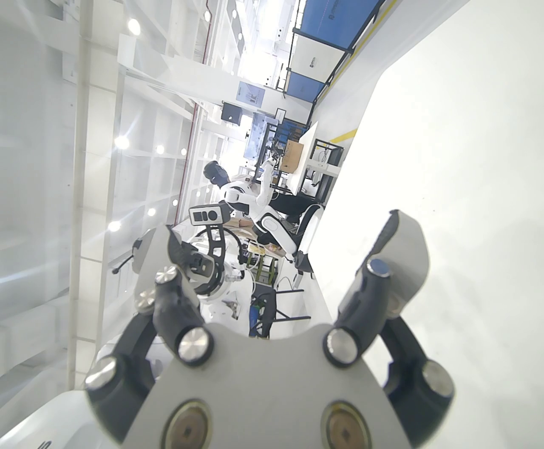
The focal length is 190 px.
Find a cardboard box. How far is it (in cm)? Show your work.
Position in the image: (293, 149)
Opposite edges: (286, 172), (296, 142)
Apparent size = sqrt((296 - 286)^2 + (172 - 142)^2) = 32 px
True size: about 29.1 cm
Depth = focal length * true size / apparent size = 190 * 29.1 / 32 = 172.8 cm
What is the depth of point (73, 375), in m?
4.18
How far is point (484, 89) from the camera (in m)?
0.23
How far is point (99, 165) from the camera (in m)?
3.40
